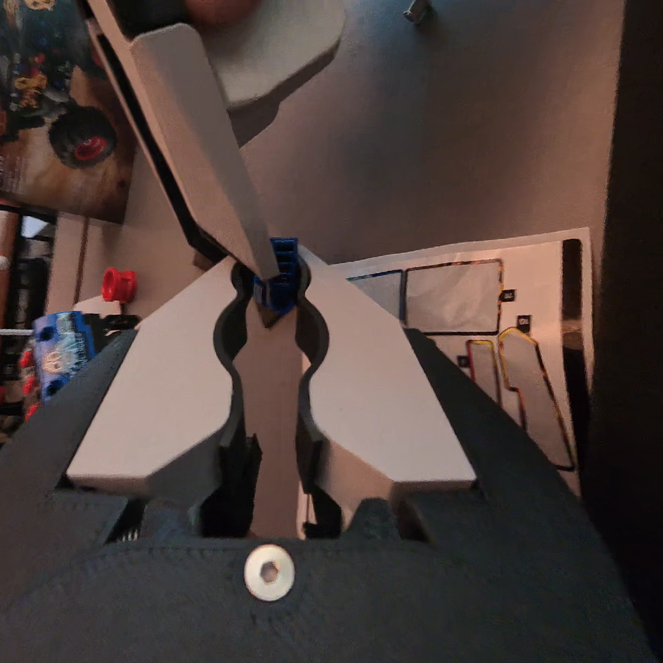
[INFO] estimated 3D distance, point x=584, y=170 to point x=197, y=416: 121 mm.
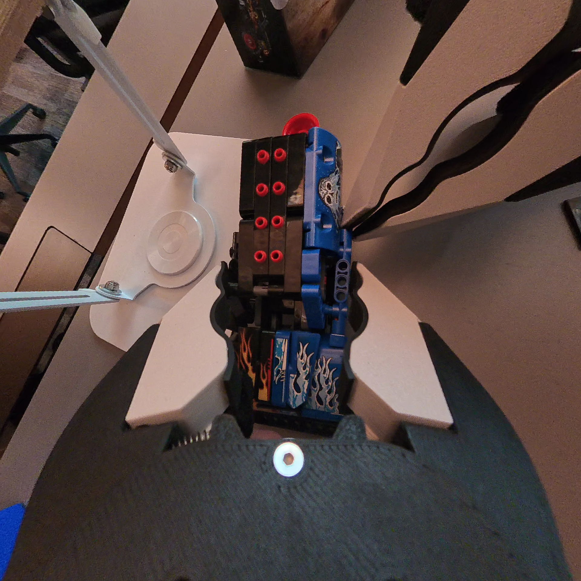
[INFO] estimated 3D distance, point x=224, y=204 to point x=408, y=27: 210 mm.
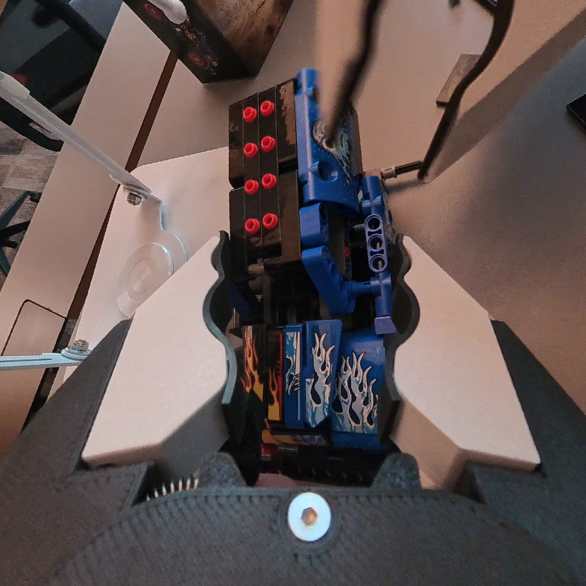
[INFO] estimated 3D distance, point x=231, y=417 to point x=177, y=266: 213 mm.
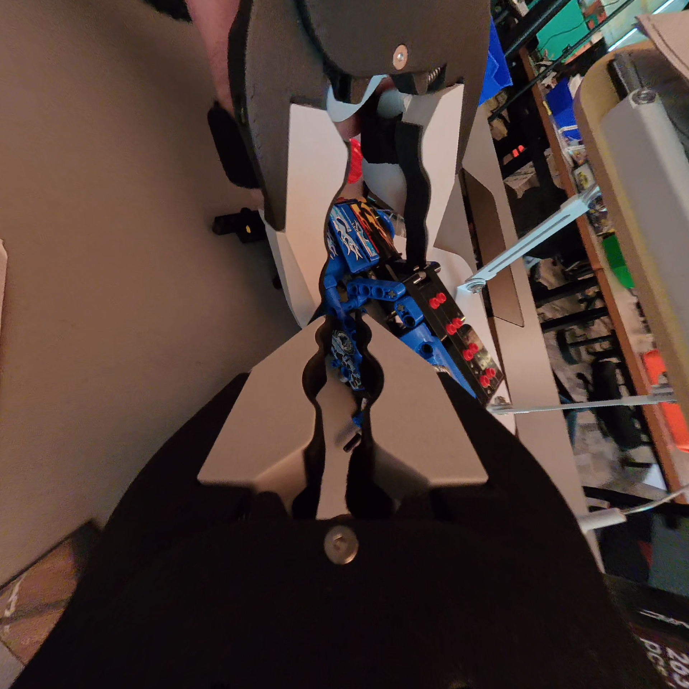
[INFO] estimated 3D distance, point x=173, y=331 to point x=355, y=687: 154 mm.
